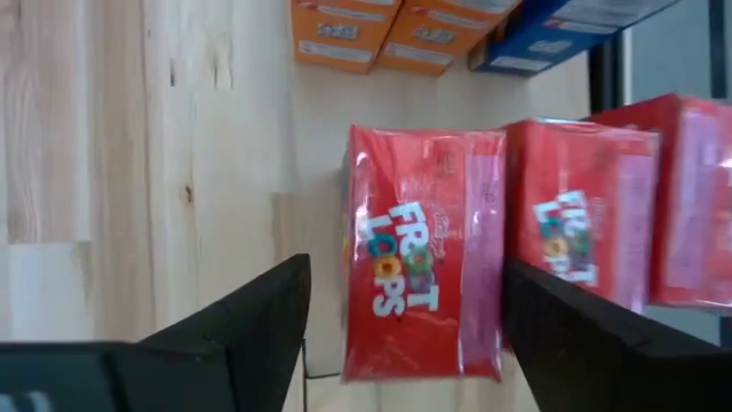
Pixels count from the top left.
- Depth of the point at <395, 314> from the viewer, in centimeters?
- 9.1 centimeters
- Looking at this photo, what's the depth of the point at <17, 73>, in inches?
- 8.5 inches
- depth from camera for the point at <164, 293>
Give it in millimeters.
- 231 millimeters
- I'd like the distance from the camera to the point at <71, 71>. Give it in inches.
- 8.7 inches
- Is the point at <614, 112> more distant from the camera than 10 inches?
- no
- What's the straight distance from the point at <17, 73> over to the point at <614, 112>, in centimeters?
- 31.2 centimeters
